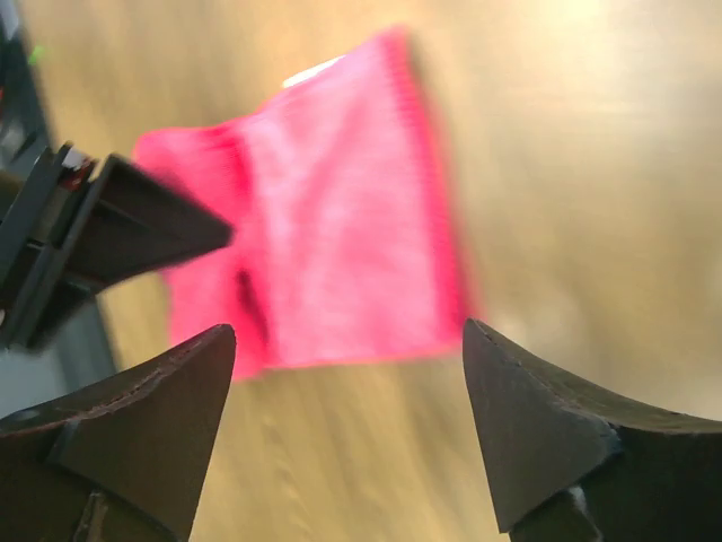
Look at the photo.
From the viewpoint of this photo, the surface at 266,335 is 27.8 cm away.
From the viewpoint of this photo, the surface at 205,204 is 26.6 cm away.
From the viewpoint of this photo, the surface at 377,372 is 24.6 cm away.
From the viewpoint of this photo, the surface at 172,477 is 10.0 cm away.
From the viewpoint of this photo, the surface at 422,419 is 23.3 cm away.
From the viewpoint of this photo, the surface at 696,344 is 16.0 cm away.
